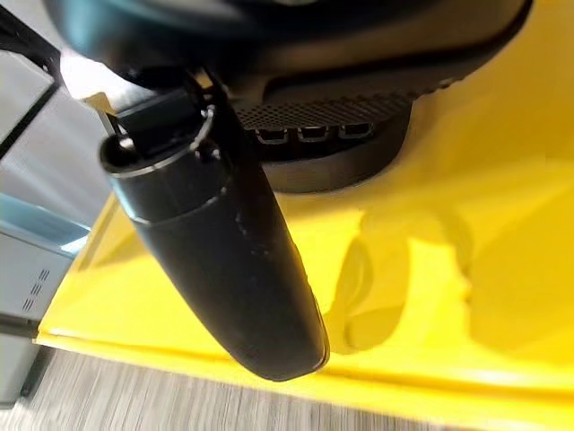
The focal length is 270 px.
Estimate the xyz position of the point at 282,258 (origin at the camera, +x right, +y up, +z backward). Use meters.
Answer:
(-0.001, -0.009, -0.067)

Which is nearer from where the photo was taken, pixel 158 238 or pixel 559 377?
pixel 158 238

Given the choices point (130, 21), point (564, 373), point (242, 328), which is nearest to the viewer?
point (130, 21)

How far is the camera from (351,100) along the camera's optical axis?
0.218 ft

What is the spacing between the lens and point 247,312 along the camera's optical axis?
2.66 inches

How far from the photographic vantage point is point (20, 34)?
423mm

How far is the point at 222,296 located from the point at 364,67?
57 millimetres

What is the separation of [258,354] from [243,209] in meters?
0.043

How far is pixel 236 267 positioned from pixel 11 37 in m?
0.650

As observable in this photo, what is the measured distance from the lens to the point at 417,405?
0.116 metres

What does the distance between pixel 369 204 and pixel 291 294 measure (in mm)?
128

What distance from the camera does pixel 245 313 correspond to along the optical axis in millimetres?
68

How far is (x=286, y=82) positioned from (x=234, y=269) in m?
0.041

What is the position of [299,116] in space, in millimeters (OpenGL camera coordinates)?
(3, 30, -74)

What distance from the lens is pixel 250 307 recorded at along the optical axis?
6.7cm

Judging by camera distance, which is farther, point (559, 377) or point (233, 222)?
point (559, 377)

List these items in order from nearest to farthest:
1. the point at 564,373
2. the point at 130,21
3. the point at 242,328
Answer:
the point at 130,21, the point at 242,328, the point at 564,373

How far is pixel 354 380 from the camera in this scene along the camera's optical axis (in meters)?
0.131

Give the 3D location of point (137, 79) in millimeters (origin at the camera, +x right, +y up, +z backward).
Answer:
(-28, 28, -51)

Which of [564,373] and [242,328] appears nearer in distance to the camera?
[242,328]

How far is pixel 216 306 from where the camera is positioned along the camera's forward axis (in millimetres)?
66

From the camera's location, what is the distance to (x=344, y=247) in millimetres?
173
